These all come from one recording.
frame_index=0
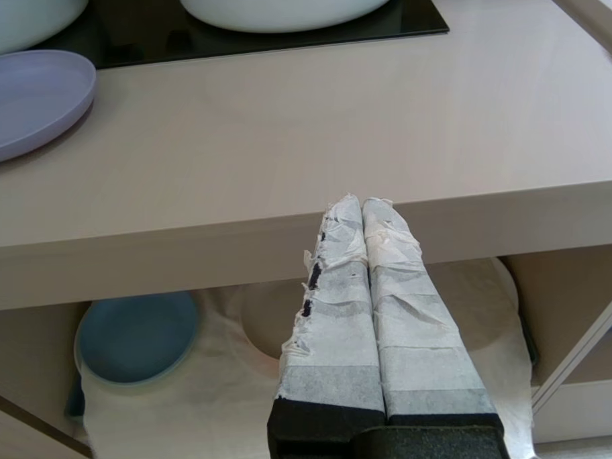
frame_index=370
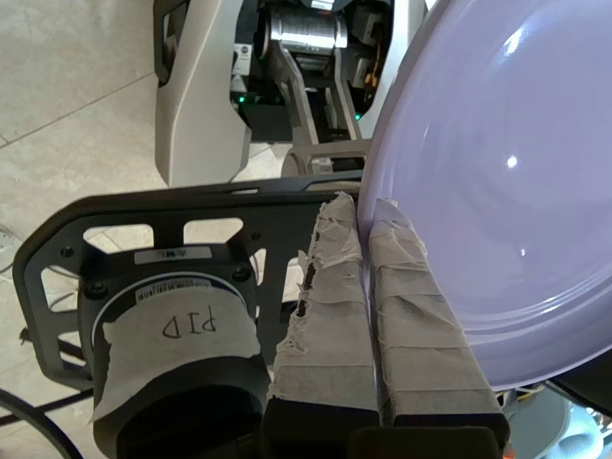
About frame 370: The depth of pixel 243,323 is 23.2 cm.
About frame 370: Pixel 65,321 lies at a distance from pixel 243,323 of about 11.2 cm.
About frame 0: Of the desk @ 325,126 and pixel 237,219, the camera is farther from the desk @ 325,126.
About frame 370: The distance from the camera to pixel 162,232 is 24.9 cm.
